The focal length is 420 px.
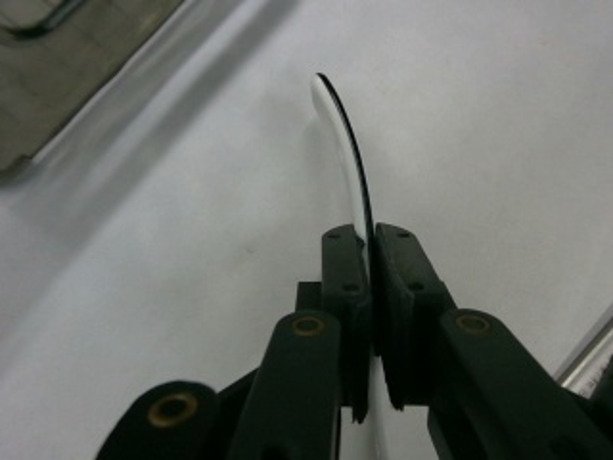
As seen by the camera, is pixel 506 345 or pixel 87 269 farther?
pixel 87 269

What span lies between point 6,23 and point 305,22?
76mm

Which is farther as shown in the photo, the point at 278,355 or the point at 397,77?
the point at 397,77

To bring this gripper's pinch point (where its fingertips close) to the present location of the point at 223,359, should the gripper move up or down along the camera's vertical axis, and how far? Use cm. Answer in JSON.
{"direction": "down", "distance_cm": 2.8}

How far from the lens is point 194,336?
116 mm

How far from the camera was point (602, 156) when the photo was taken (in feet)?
0.431

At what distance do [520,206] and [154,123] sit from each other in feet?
0.370

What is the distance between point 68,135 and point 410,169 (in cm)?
9.8

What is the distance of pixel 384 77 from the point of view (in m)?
0.127

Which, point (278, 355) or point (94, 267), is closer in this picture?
point (278, 355)

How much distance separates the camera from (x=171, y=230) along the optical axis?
0.118 m

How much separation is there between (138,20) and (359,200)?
0.241 feet

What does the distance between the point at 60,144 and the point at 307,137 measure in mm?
68

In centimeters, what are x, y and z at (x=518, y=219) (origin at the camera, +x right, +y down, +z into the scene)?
(6.7, -0.3, 12.7)

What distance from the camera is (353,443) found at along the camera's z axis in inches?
3.90

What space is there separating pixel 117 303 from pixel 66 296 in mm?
13

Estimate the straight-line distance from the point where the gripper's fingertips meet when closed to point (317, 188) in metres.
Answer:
0.026

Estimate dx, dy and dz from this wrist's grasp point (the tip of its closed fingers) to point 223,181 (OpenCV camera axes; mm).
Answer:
(-40, -22, 8)

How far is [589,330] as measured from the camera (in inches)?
4.96

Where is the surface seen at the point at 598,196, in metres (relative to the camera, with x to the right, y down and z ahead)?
(0.096, -0.011, 0.130)

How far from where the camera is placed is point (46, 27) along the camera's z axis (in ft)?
0.286

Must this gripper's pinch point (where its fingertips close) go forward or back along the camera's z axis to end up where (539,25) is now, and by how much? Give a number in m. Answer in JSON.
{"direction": "forward", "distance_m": 0.020}

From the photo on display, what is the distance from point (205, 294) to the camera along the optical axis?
0.117 meters

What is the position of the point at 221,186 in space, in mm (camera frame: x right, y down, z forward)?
(-24, -12, 120)

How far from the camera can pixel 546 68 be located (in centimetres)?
13.2
